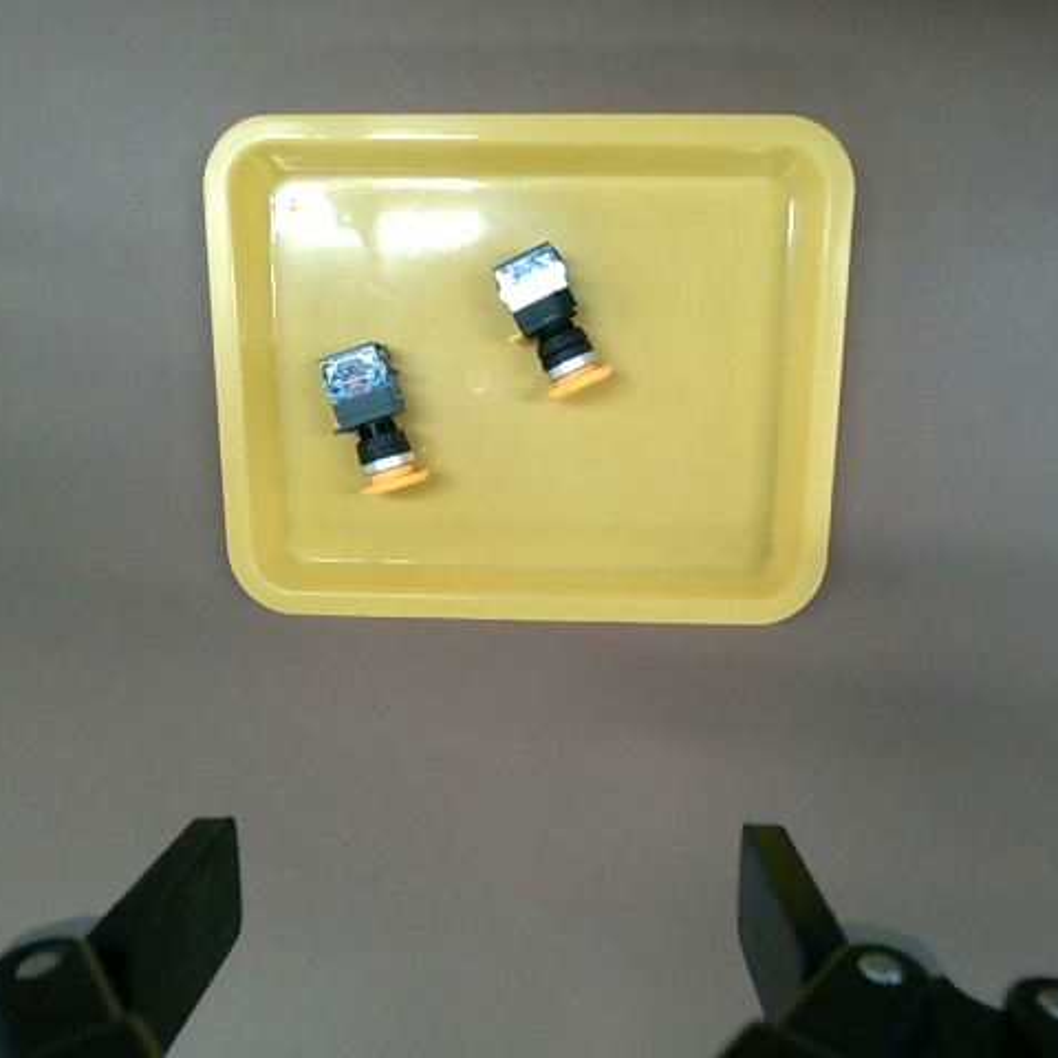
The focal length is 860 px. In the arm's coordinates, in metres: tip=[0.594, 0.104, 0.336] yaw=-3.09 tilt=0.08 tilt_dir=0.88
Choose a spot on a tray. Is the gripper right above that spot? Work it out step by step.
Tray: pixel (726, 463)
Spot straight below the gripper: (561, 533)
Gap right in the picture ≈ 0.094 m
Gap up in the picture ≈ 0.040 m
Picture right, in the arm's axes = (cos(yaw), sin(yaw)) = (cos(-3.09), sin(-3.09)) = (-0.999, -0.052)
Picture up, in the arm's axes = (-sin(yaw), cos(yaw)) = (0.052, -0.999)
Move = gap right × picture right + gap up × picture up = 0.094 × (-0.999, -0.052) + 0.040 × (0.052, -0.999) = (-0.092, -0.045) m
Target = tip + move = (0.594, 0.104) + (-0.092, -0.045) = (0.502, 0.059) m
Length of the move = √((-0.092)² + (-0.045)²) = 0.102 m
Lined up (within 0.02 m)? 0.102 ≥ 0.02, so no
